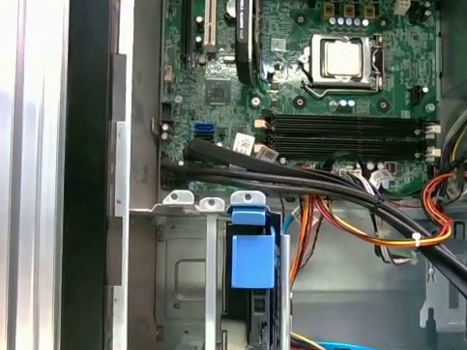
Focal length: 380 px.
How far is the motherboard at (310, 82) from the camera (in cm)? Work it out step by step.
Physical size ≈ 24.5 cm
Edge pixels: (163, 81), (435, 84)
Size in the image = √((435 − 163)² + (84 − 81)²) = 272 px
Distance from the camera = focal length × physical size ÷ size in the image = 380 × 24.5 ÷ 272 = 34.2 cm
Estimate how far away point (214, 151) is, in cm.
26.8
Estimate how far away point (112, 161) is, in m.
0.175
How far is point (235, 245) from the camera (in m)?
0.188
